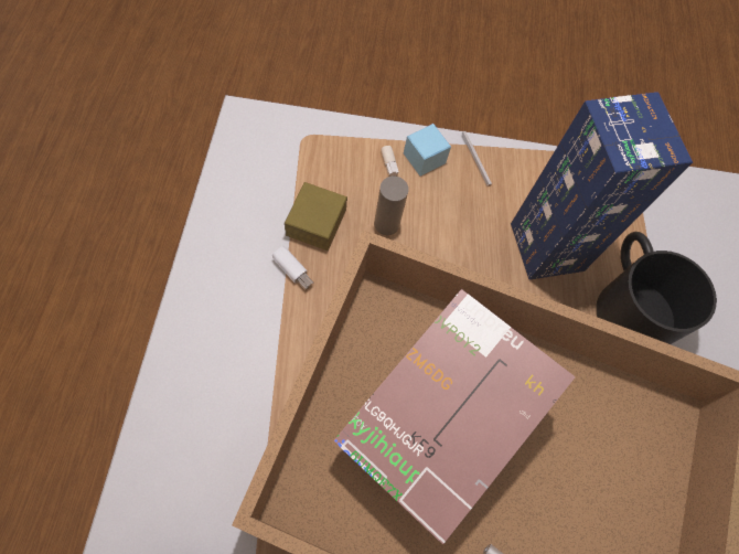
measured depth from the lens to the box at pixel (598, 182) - 51.5 cm
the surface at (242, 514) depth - 50.3 cm
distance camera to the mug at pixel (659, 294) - 69.2 cm
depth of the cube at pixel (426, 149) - 70.5 cm
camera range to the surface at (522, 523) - 58.6 cm
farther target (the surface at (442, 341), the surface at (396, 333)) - the surface at (396, 333)
